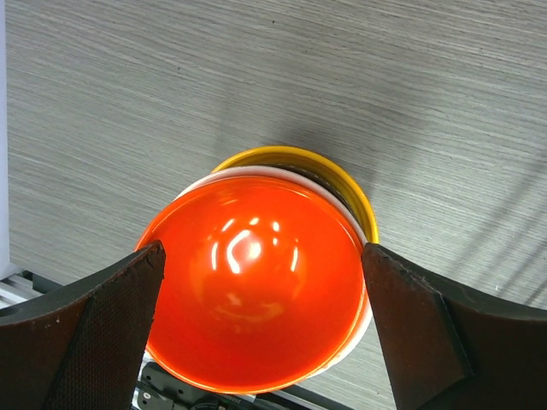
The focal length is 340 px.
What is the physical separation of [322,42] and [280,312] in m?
0.187

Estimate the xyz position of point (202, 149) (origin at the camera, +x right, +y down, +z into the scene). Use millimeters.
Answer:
(-61, -48, 285)

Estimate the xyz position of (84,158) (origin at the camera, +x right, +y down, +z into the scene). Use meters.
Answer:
(-0.180, -0.046, 0.316)

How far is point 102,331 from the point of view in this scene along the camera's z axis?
9.1 cm

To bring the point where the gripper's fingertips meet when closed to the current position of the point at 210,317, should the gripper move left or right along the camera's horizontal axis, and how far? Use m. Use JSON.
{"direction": "left", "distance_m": 0.032}

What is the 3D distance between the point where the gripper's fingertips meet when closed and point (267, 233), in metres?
0.033

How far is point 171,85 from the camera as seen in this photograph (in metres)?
0.275

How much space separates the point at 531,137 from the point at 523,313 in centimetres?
21.2

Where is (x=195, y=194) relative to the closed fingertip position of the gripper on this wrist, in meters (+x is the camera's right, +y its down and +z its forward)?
(-0.033, -0.024, 0.006)

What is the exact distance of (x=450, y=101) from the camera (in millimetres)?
232

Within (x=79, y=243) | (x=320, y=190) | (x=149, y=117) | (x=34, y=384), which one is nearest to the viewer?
(x=34, y=384)

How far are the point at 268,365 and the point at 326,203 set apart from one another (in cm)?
9.0

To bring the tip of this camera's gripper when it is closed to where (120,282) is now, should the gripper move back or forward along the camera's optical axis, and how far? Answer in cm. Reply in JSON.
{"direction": "back", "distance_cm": 4.7}

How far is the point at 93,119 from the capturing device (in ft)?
0.988

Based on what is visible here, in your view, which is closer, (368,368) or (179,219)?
(179,219)

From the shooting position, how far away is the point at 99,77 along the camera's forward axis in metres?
0.288

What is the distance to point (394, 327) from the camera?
11.3 centimetres

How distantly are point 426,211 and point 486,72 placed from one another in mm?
103

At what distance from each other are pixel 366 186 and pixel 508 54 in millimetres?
125

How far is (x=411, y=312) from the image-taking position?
0.329 feet

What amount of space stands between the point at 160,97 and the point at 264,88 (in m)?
0.091

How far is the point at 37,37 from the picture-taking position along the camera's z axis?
29.0 cm

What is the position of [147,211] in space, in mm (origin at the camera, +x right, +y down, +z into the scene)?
(-120, 4, 317)

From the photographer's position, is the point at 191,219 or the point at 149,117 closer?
the point at 191,219

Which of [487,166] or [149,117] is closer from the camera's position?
[487,166]

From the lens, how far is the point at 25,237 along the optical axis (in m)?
0.365

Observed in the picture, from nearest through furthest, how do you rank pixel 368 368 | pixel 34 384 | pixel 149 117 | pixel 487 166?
pixel 34 384, pixel 487 166, pixel 149 117, pixel 368 368
